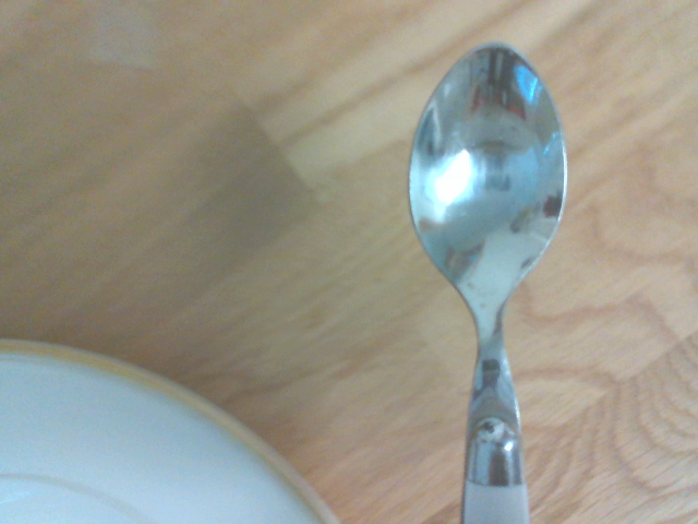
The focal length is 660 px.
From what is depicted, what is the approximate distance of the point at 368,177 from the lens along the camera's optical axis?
21.5 cm

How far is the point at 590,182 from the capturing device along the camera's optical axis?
211mm

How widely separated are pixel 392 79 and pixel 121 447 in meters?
0.14

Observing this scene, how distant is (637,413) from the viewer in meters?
0.21

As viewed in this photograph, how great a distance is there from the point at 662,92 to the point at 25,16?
211mm

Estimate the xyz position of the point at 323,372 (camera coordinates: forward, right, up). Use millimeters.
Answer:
(213, -9, -38)

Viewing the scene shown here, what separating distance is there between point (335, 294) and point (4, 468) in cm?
11.3

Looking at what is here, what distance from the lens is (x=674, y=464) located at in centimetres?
20.5

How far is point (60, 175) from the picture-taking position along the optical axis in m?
0.22

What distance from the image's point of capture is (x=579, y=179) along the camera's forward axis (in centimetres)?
21.1

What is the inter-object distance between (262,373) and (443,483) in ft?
0.22

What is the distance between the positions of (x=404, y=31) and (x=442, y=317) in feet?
0.31

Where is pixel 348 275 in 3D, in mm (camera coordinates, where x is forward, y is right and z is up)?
(214, -1, -6)

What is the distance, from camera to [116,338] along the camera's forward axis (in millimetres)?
216

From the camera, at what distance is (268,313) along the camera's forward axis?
0.21m

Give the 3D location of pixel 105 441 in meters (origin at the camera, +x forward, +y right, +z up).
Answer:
(0.198, -0.073, -0.055)

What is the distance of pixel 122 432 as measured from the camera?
0.20 metres

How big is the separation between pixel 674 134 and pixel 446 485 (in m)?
0.13
